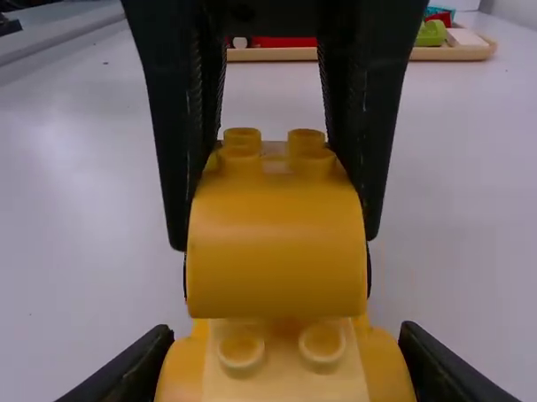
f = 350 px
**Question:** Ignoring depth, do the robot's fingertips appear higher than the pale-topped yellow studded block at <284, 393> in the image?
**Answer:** yes

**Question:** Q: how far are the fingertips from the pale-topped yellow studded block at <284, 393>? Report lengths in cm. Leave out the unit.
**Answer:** 2.9

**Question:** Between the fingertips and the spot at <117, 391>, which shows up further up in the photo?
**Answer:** the fingertips

